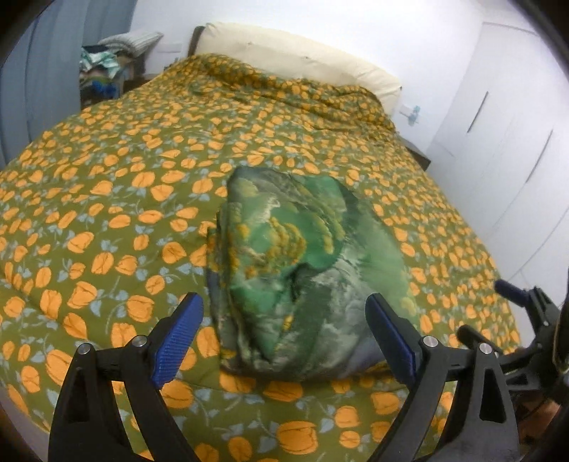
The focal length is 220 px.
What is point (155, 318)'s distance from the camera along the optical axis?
0.237 metres

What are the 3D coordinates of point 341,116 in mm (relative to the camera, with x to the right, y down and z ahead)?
(337, -750, 1155)

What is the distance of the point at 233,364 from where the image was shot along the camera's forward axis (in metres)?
0.207

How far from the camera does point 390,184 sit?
71.1 cm

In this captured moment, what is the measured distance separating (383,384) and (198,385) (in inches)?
10.18

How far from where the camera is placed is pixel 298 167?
592 millimetres

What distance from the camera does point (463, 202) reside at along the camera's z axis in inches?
51.59

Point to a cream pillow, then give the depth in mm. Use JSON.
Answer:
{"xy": [292, 53], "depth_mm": 1239}

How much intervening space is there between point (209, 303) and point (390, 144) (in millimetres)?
1286

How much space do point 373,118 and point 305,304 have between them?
1.498 meters

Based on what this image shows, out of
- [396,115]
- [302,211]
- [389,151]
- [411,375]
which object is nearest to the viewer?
[411,375]

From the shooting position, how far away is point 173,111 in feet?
2.275

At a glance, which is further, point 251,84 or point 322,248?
point 251,84

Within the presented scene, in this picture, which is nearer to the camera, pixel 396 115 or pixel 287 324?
pixel 287 324

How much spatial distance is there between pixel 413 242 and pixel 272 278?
47.4 centimetres

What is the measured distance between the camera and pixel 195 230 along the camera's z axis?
0.353 m

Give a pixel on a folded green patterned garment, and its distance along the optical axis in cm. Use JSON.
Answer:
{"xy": [302, 270], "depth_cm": 20.2}

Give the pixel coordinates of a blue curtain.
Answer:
[53, 71]

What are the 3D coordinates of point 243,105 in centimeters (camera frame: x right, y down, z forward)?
(-20.5, -64.8, 91.0)

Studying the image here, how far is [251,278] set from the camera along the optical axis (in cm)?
18.8
